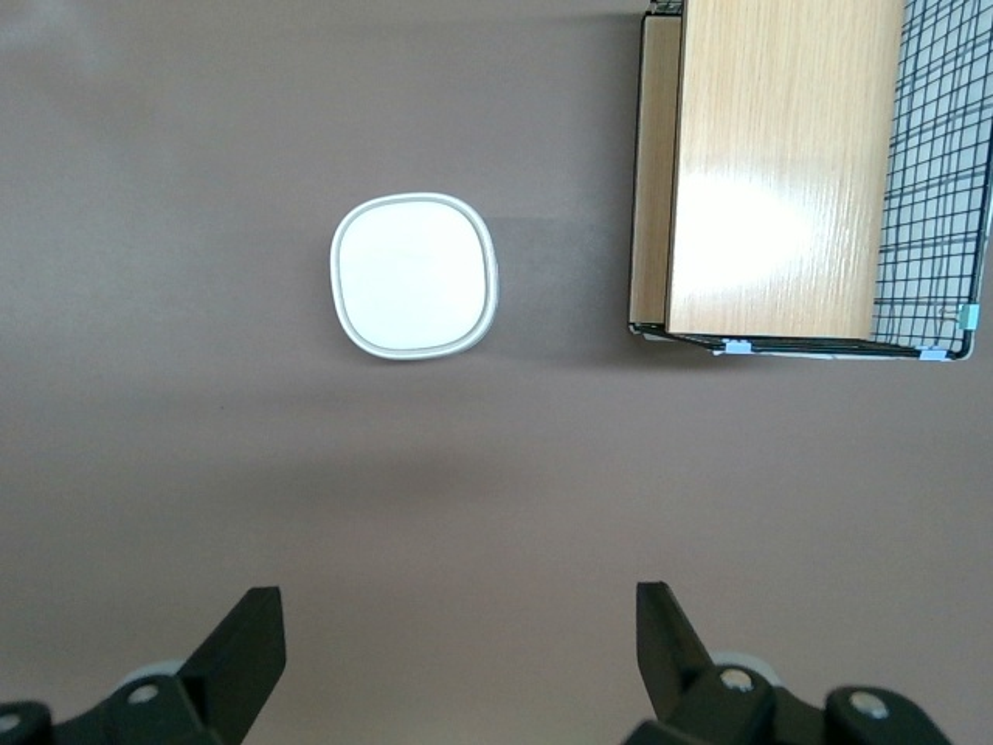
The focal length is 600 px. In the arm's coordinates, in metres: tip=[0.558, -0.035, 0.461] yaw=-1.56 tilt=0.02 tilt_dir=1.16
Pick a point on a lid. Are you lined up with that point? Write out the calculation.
Lid: pixel (411, 255)
Going straight down, the gripper lands at: (506, 371)
Gap right in the image: about -0.069 m
Gap up in the image: about 0.110 m
Image right, in the arm's axes = (cos(yaw), sin(yaw)) = (cos(-1.56), sin(-1.56)) = (0.011, -1.000)
Image up, in the arm's axes = (-sin(yaw), cos(yaw)) = (1.000, 0.011)
Move = gap right * image right + gap up * image up = -0.069 * (0.011, -1.000) + 0.110 * (1.000, 0.011) = (0.109, 0.070) m
New position = tip + move = (0.558, -0.035) + (0.109, 0.070) = (0.667, 0.035) m
Distance to move = sqrt(0.109^2 + 0.070^2) = 0.130 m
Lined up (within 0.02 m)? 0.130 >= 0.02, so no
